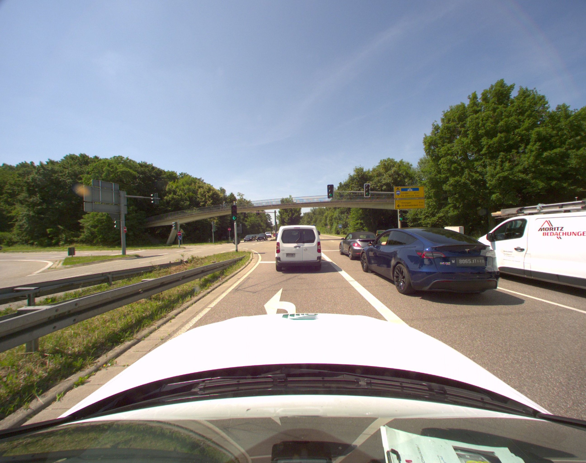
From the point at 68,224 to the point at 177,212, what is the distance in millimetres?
21205

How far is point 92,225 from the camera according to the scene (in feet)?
143

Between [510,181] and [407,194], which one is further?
[407,194]

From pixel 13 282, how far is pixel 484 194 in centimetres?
3155

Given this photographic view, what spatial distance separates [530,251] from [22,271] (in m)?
25.4

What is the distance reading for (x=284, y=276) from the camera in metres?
7.91

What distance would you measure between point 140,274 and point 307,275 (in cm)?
589

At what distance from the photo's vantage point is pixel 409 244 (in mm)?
5273

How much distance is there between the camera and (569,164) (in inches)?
626

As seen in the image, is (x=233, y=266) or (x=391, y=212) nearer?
(x=233, y=266)

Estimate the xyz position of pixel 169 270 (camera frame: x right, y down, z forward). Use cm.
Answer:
(-491, 153, 841)

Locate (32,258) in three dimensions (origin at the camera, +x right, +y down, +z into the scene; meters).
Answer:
(-29.82, 3.14, 24.70)

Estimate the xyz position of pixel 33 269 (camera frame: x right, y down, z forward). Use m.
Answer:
(-17.98, 2.63, 14.93)

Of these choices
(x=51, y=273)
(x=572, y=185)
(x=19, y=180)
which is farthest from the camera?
(x=19, y=180)

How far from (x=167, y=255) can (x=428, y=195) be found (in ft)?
92.7

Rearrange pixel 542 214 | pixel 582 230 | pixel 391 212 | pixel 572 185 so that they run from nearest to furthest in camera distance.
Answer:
1. pixel 582 230
2. pixel 542 214
3. pixel 572 185
4. pixel 391 212

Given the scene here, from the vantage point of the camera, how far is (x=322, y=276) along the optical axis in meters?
7.31

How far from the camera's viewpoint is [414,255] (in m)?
4.82

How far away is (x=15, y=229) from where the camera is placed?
48.5 m

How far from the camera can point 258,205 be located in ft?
129

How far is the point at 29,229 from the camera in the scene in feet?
147

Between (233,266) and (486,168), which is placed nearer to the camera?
(233,266)

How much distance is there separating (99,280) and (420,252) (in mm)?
8424
